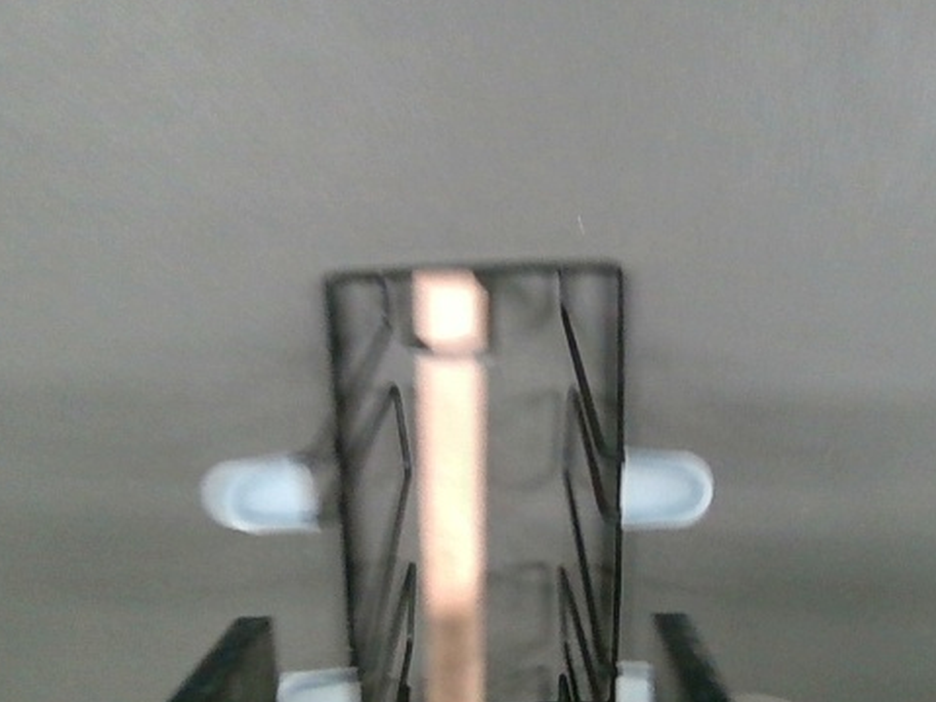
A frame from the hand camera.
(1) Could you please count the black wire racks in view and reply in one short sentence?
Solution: There is one black wire rack.
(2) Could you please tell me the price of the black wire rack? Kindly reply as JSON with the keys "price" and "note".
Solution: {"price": null, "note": "The price can't be told from the photo."}
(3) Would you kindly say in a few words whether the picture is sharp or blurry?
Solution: Rather blurry and soft
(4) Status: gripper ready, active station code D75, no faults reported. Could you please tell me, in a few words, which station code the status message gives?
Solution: Station code D75
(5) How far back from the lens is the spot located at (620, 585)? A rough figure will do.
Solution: 38 cm
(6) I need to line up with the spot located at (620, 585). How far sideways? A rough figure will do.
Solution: right: 6 cm
